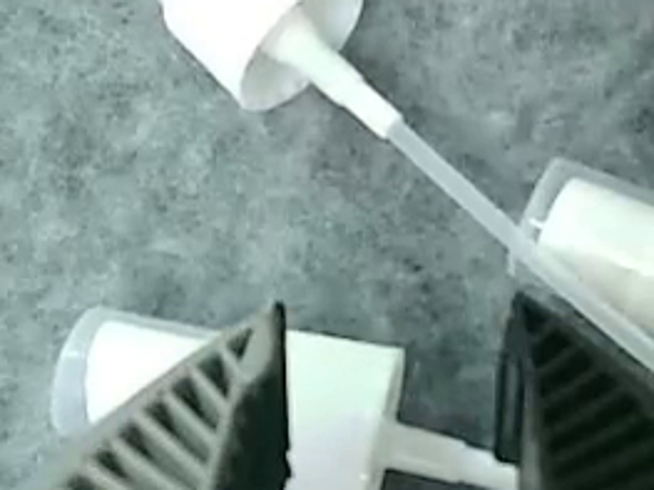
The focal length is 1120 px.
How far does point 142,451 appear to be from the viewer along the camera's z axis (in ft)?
0.364

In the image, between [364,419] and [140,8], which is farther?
[140,8]

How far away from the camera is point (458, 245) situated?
16.7cm

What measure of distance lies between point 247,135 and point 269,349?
0.203 feet

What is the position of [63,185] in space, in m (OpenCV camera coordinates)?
(-0.042, -0.010, 0.182)

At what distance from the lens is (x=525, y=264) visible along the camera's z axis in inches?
6.35

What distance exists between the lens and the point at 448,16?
0.589 ft

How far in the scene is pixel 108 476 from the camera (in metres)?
0.105

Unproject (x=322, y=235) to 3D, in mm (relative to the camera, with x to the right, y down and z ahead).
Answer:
(-1, -2, 172)

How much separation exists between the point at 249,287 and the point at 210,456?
6.6 cm

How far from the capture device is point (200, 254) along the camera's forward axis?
175 mm

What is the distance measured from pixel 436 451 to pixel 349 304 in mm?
29

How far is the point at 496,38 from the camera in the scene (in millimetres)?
177

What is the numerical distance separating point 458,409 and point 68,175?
2.87 inches

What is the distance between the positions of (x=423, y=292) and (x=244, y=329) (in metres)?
0.044

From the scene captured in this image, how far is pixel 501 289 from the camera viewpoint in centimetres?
16.4

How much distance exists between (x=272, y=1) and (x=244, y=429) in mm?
70

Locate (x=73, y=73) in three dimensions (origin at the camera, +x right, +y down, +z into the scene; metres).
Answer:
(-0.042, -0.028, 0.188)

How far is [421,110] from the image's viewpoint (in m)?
0.175
